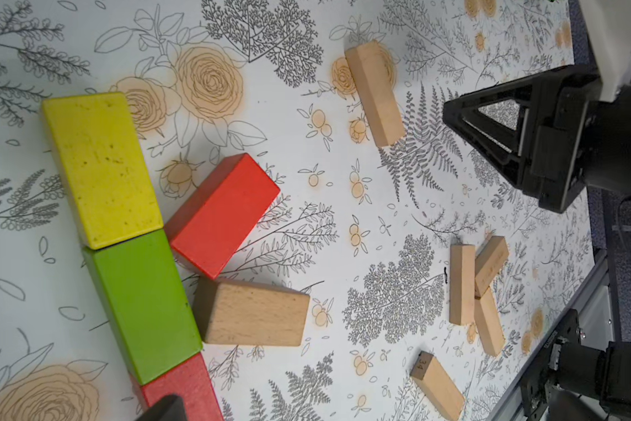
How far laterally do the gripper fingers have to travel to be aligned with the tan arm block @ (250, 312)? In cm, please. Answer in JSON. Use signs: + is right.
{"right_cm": -6.0}

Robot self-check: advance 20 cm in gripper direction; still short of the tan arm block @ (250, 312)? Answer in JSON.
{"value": false}

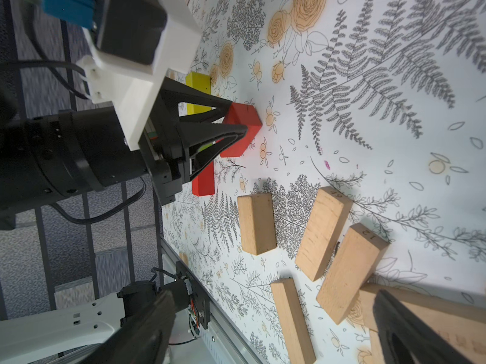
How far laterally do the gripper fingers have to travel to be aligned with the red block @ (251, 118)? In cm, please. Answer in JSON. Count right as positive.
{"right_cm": -2.4}

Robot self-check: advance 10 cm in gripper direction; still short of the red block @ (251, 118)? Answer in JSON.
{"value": true}

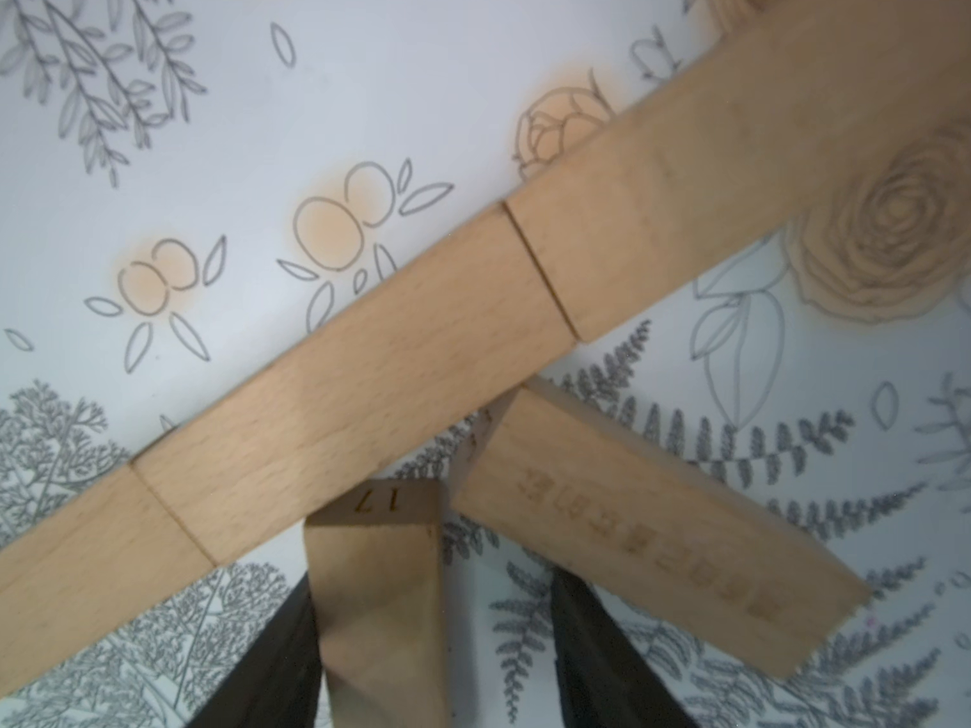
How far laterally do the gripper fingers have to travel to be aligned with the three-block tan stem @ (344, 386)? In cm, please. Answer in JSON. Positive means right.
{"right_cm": -1.5}

